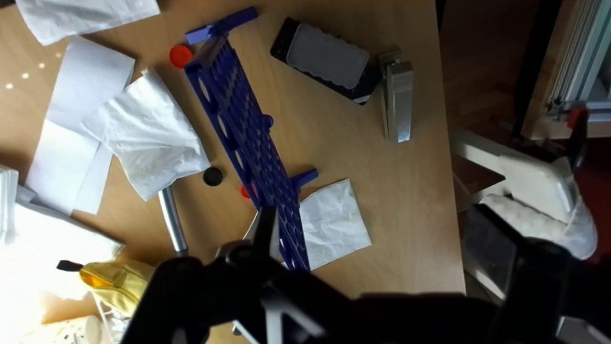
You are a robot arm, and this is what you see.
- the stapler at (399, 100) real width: 4.5 centimeters
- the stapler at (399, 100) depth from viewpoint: 50.1 centimeters
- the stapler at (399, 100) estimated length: 13.7 centimeters
